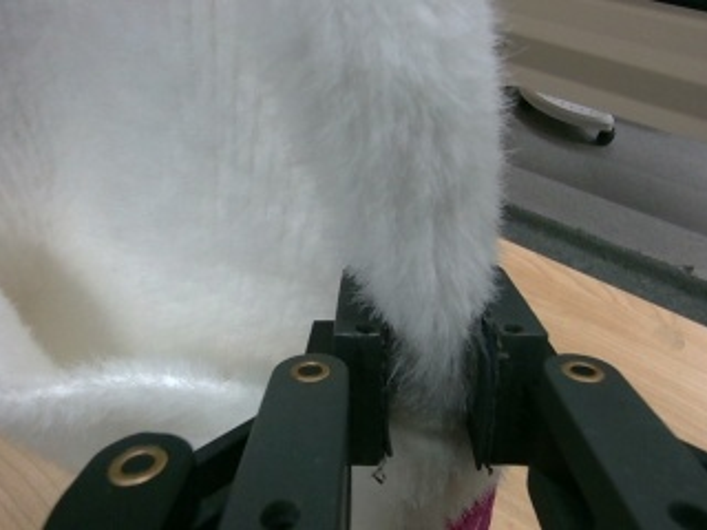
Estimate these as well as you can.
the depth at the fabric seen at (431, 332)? around 0.083 meters
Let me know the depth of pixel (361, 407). around 0.081 meters
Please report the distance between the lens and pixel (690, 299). around 1.197 meters
